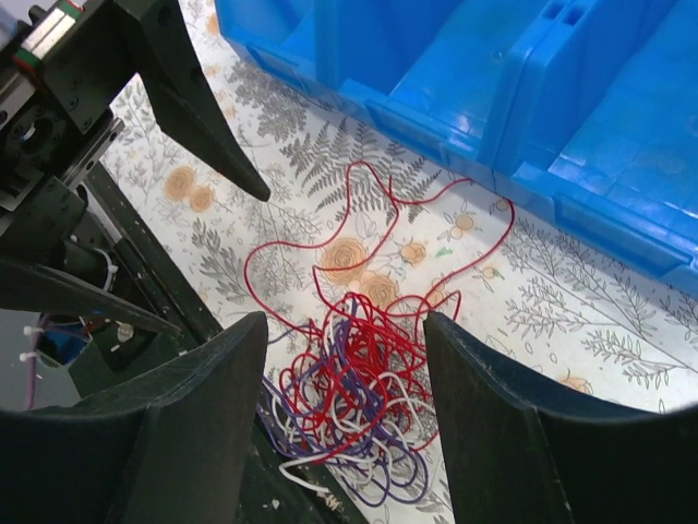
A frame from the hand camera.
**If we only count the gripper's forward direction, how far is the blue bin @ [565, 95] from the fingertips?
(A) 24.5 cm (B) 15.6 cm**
B

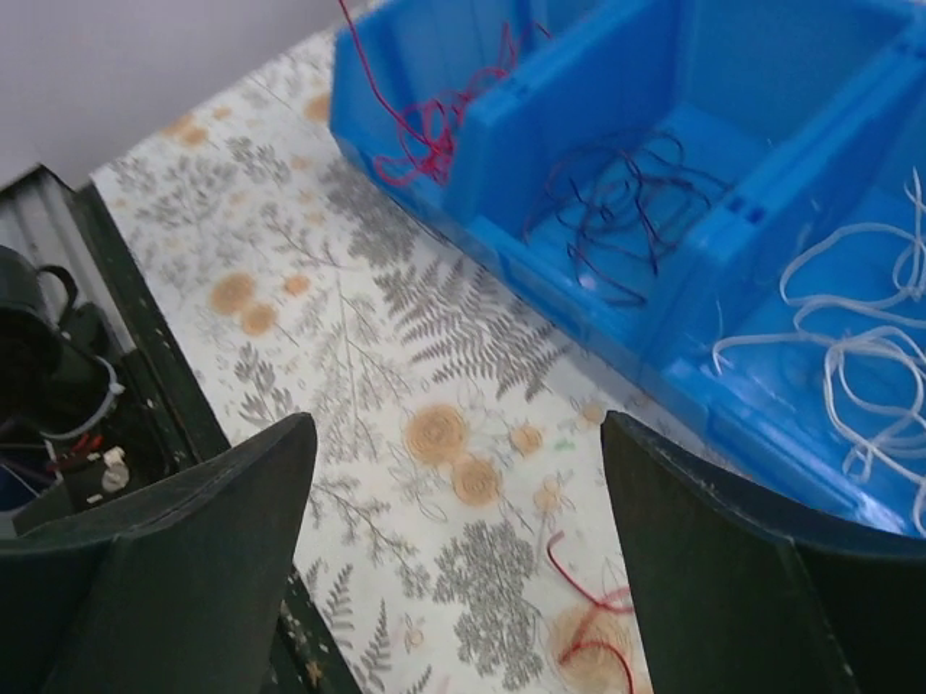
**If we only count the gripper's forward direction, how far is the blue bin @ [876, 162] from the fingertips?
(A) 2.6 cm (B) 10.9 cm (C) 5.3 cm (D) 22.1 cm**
D

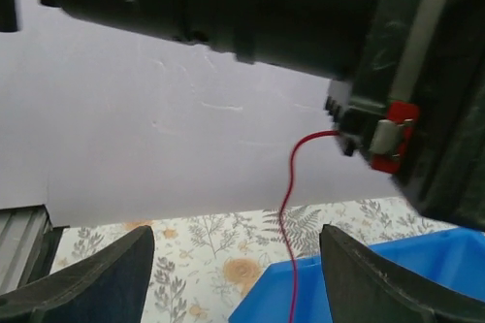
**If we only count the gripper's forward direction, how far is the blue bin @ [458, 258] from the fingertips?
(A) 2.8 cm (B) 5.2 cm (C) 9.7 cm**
C

